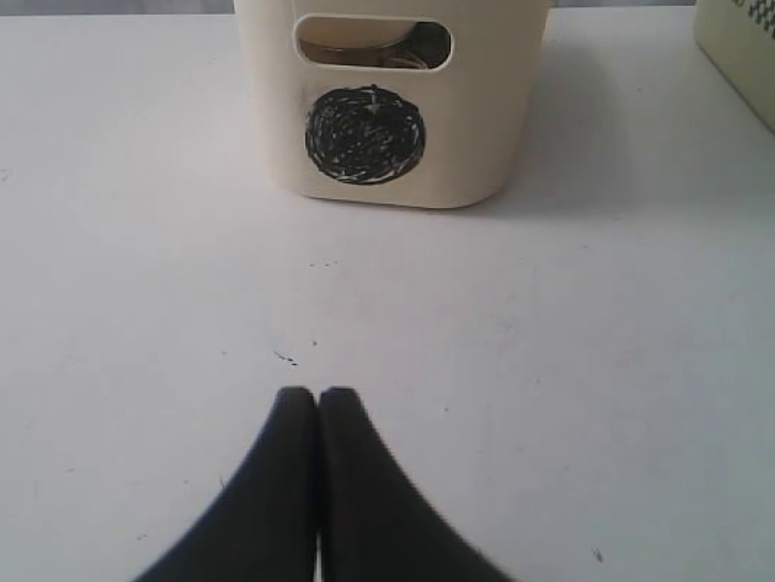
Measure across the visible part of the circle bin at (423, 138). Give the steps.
Real size ~ 15.2 cm
Edge pixels: (246, 69), (534, 69)
Size in pixels = 534 - 246 = 288 px
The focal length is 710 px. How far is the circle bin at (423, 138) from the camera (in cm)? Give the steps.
Distance from the camera = focal length * real size / size in pixels = 710 * 15.2 / 288 = 37.5 cm
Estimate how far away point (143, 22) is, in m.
0.684
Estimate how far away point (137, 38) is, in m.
0.653
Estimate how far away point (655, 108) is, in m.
0.508
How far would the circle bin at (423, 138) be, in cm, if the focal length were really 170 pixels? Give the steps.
Distance from the camera = focal length * real size / size in pixels = 170 * 15.2 / 288 = 9.0 cm
